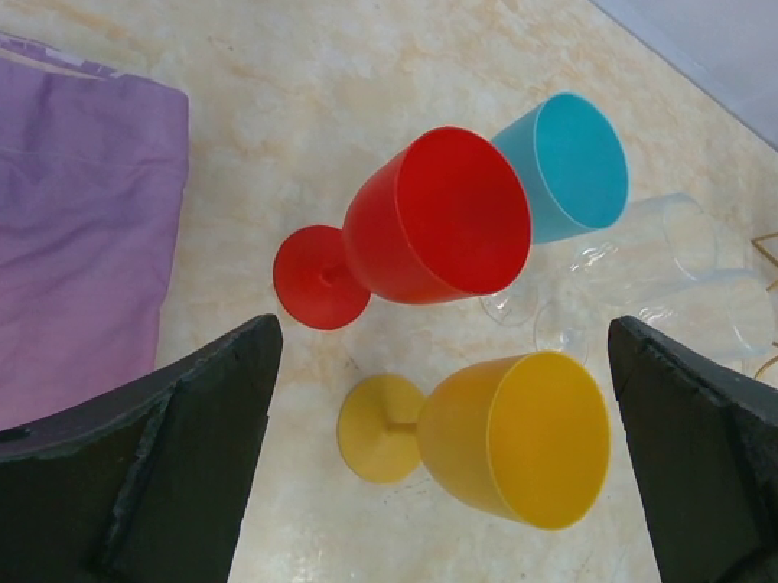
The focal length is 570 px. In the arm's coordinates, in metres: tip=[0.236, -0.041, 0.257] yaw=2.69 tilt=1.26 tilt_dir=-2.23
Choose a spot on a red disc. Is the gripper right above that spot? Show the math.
Red disc: pixel (321, 293)
Going straight down, the gripper lands at: (227, 396)
Offset right in the picture ~ 0.053 m
Offset up in the picture ~ 0.072 m
Picture right, in the arm's axes = (cos(yaw), sin(yaw)) = (cos(2.69), sin(2.69)) = (-0.900, 0.436)
Picture up, in the arm's axes = (-sin(yaw), cos(yaw)) = (-0.436, -0.900)
Move = offset right * picture right + offset up * picture up = 0.053 * (-0.900, 0.436) + 0.072 * (-0.436, -0.900) = (-0.079, -0.042) m
New position = tip + move = (0.236, -0.041) + (-0.079, -0.042) = (0.157, -0.083) m
Distance to move = sqrt((-0.079)**2 + (-0.042)**2) = 0.089 m
Lined up (within 0.02 m)? 0.089 >= 0.02, so no
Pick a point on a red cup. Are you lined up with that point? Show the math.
Red cup: pixel (436, 231)
Going straight down, the gripper lands at: (227, 396)
Offset right in the picture ~ 0.081 m
Offset up in the picture ~ 0.089 m
Picture right, in the arm's axes = (cos(yaw), sin(yaw)) = (cos(2.69), sin(2.69)) = (-0.900, 0.436)
Picture up, in the arm's axes = (-sin(yaw), cos(yaw)) = (-0.436, -0.900)
Move = offset right * picture right + offset up * picture up = 0.081 * (-0.900, 0.436) + 0.089 * (-0.436, -0.900) = (-0.112, -0.045) m
New position = tip + move = (0.236, -0.041) + (-0.112, -0.045) = (0.124, -0.086) m
Distance to move = sqrt((-0.112)**2 + (-0.045)**2) = 0.121 m
Lined up (within 0.02 m)? 0.121 >= 0.02, so no
